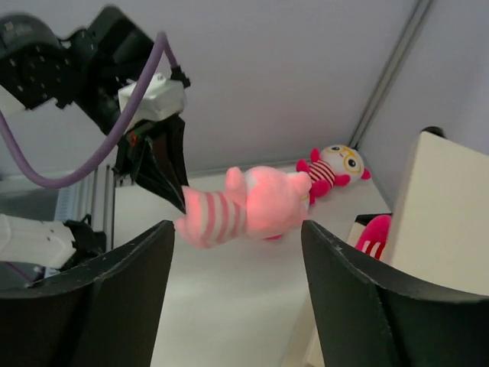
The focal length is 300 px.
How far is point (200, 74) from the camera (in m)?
0.66
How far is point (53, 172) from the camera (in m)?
0.77
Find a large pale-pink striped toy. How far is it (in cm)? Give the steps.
Position in the image: (260, 206)
Endpoints: (238, 168), (247, 236)
Apparent span = sqrt((247 - 238)^2 + (236 - 168)^2) = 69 px
Actual span ≈ 9.3 cm
Distance = focal length * actual span / apparent span = 300 * 9.3 / 69 = 40.4 cm
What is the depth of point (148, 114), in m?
0.28
